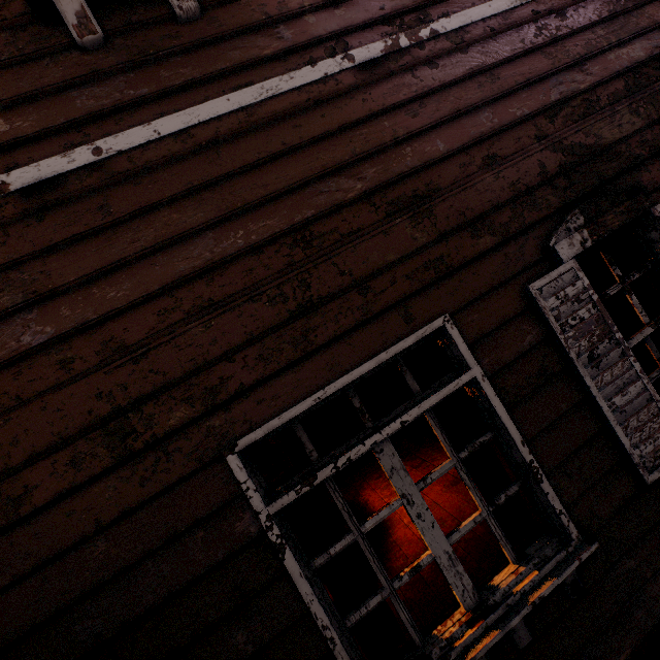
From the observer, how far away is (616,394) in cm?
201

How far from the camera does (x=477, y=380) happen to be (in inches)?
73.6

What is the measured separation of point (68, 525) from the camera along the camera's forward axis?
1.47 meters

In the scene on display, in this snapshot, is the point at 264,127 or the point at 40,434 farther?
the point at 264,127

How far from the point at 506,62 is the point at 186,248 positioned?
2509 mm

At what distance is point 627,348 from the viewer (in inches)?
80.0

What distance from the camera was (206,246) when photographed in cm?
175

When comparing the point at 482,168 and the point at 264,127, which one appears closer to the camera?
the point at 264,127

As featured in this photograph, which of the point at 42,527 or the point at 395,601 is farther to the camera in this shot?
the point at 395,601

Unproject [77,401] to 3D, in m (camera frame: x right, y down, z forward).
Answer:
(-1.18, 0.33, 1.54)

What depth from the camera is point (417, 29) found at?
2178mm

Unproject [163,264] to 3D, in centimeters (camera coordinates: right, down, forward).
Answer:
(-86, -34, 170)

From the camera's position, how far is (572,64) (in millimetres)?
2387

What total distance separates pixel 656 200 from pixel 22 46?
4.02 metres

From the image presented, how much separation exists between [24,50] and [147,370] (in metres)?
1.81

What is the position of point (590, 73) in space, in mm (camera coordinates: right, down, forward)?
(1899, -1869, 2406)

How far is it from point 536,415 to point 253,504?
1.66m

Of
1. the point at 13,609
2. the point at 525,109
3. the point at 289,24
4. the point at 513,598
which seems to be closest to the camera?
the point at 13,609

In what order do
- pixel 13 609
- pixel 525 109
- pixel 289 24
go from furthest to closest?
pixel 525 109 > pixel 289 24 > pixel 13 609

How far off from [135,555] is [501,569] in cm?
193

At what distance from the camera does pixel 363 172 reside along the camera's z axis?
6.49ft

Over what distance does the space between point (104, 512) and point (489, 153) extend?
295 cm

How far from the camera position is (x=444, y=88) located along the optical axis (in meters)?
2.17
